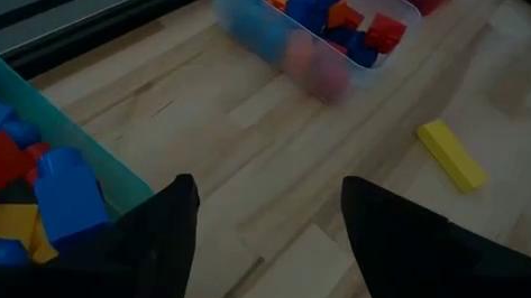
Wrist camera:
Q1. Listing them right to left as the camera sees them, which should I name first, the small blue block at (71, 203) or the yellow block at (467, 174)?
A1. the yellow block

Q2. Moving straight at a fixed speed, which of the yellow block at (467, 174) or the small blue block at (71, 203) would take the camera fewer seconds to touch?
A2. the small blue block

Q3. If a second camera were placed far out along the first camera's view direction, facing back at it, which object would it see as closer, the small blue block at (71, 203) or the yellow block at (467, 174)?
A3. the yellow block

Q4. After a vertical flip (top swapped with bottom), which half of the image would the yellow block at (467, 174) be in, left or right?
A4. right

